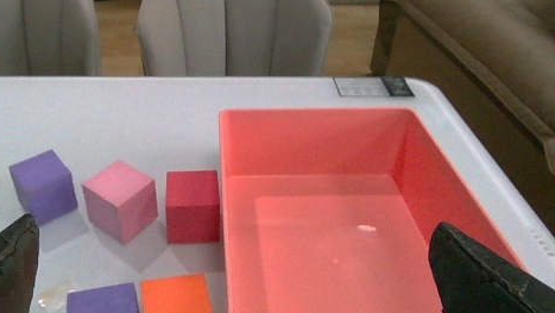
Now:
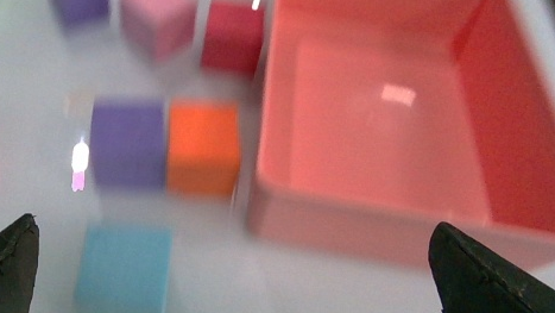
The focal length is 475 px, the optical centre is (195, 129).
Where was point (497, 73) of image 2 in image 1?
[434, 197]
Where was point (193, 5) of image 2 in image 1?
[152, 182]
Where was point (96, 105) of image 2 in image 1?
[70, 299]
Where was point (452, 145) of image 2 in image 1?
[417, 272]
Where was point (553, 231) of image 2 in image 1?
out of view
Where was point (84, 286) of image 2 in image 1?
out of view
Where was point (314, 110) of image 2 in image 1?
[281, 262]
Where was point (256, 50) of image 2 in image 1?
[214, 216]
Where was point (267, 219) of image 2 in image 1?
out of view
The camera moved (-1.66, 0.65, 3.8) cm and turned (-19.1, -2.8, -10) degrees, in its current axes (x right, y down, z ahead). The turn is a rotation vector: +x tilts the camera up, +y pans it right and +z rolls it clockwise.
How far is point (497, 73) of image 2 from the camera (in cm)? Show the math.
In image 1: (434, 197)
Lens distortion: small
With the camera's turn undone = (434, 197) rotated by (19.1, 2.8, 10) degrees = (460, 81)
Parallax in x = 460 - 497 = -37 px
Pixels from centre = 460 - 195 = 265 px
Depth = (focal length * move right - pixels from centre * move ahead) / parallax = (475 * (-1.66) - 265 * 3.8) / (-37) = (-788.5 - 1007) / (-37) = -1795.5 / (-37) = 48.5 cm
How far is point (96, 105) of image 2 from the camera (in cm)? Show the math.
In image 1: (70, 299)
Lens distortion: small
With the camera's turn undone = (70, 299) rotated by (19.1, 2.8, 10) degrees = (88, 113)
Parallax in x = 88 - 96 = -8 px, too small to triangulate
Depth by eye ≈ 40.9 cm
